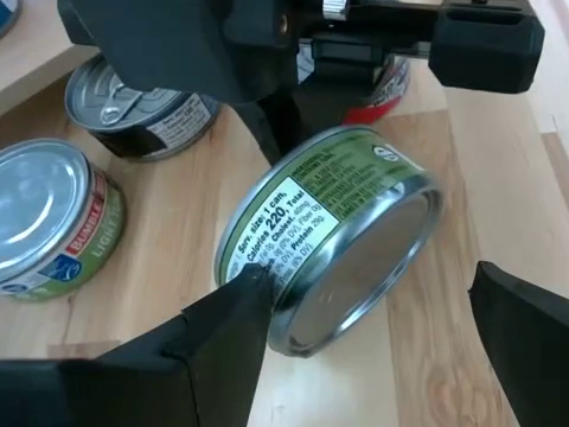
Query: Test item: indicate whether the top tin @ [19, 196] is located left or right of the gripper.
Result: left
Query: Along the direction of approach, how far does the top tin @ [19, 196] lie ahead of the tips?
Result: 9.5 cm
